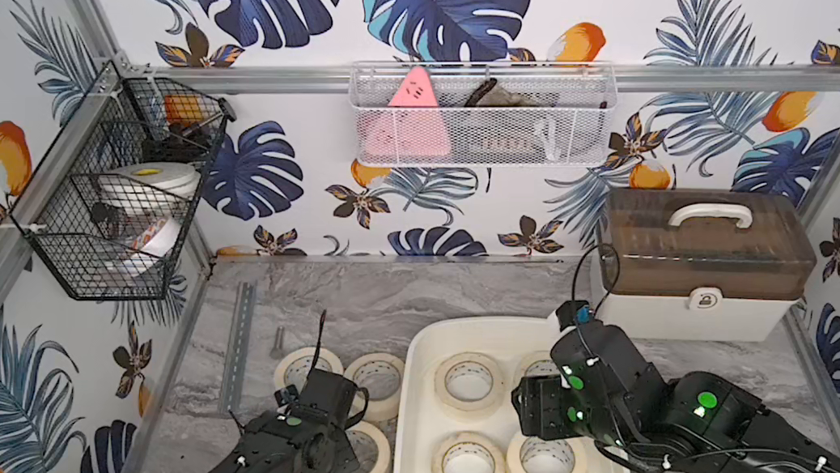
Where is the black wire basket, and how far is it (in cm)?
(111, 203), 82.4 cm
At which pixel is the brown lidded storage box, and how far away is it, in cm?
(708, 265), 97.0 cm
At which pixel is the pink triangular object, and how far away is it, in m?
(413, 126), 0.886 m
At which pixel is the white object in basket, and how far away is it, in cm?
(137, 202), 82.2 cm
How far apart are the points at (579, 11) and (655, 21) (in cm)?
11.8
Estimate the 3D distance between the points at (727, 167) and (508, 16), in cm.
49.0
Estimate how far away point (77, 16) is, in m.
0.853
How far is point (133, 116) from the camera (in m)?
0.956
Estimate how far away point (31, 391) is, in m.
0.783
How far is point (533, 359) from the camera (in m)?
1.029
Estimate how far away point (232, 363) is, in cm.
107.9
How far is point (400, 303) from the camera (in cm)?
116.4
